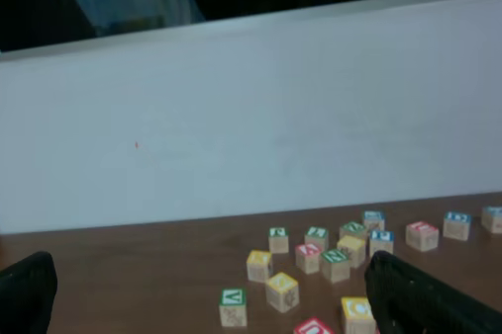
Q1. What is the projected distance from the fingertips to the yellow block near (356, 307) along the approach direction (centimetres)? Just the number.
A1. 16.6

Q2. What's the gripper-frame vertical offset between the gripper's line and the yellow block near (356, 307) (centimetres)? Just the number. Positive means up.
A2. -22.5

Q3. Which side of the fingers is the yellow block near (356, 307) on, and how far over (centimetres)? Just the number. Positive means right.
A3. 16.0

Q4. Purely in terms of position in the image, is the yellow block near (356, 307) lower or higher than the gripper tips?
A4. lower

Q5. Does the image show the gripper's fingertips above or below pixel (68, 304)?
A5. above

